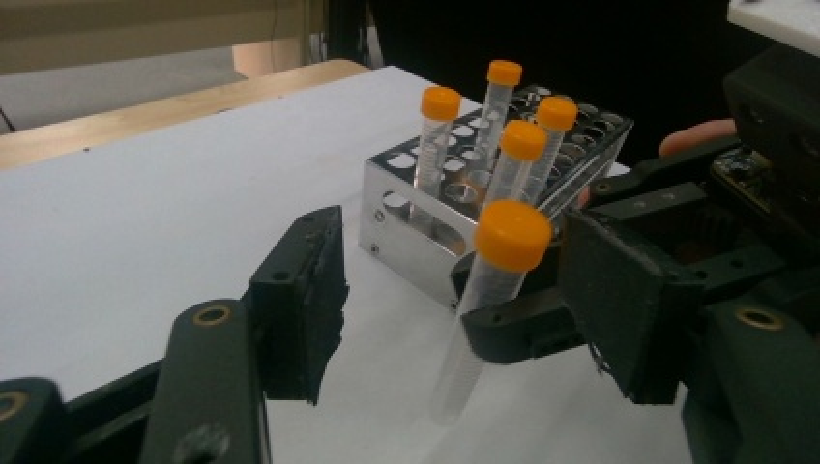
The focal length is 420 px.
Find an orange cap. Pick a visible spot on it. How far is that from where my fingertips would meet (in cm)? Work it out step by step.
Where the fingertips would meet: pixel (446, 239), depth ~ 11.2 cm
Orange cap: pixel (513, 229), depth ~ 11.9 cm
Forward = object depth - fingertip depth = 11.9 - 11.2 = 0.7 cm
Right of the fingertips ~ 1.9 cm
Down from the fingertips ~ -0.3 cm
Straight-line distance = sqrt(forward**2 + right**2 + down**2) = sqrt(0.7**2 + 1.9**2 + (-0.3)**2) = 2.0 cm
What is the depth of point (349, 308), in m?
0.267
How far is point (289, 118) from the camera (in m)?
0.446
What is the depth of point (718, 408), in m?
0.062
